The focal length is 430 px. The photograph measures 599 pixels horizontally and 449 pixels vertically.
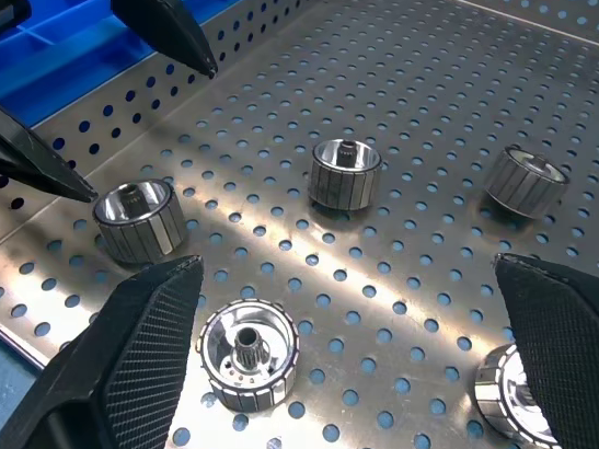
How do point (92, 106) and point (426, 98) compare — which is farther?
point (426, 98)

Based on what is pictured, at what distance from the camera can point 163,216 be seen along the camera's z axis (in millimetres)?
195

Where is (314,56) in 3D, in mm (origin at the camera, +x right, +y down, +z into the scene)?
(12, -132, 338)

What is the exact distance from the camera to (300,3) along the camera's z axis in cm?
36.1

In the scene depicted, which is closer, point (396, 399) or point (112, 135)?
point (396, 399)

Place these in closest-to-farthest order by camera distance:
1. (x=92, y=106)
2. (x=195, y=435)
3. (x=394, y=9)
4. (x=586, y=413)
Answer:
(x=586, y=413)
(x=195, y=435)
(x=92, y=106)
(x=394, y=9)

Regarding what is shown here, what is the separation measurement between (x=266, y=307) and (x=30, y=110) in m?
0.144

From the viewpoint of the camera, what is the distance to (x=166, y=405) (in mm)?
78

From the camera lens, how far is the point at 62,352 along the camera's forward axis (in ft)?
0.210

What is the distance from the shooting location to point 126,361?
0.063 m

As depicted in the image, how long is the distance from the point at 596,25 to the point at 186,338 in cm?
44.3

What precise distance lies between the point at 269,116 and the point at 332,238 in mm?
106

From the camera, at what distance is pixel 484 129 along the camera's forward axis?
29.4 centimetres

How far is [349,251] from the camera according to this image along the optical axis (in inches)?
8.94

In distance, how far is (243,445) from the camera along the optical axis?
165mm

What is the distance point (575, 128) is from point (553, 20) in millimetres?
148

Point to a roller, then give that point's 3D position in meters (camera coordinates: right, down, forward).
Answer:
(246,354), at (-0.019, 0.048, 0.160)

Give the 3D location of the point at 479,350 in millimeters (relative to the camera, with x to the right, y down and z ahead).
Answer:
(81, 57, 196)
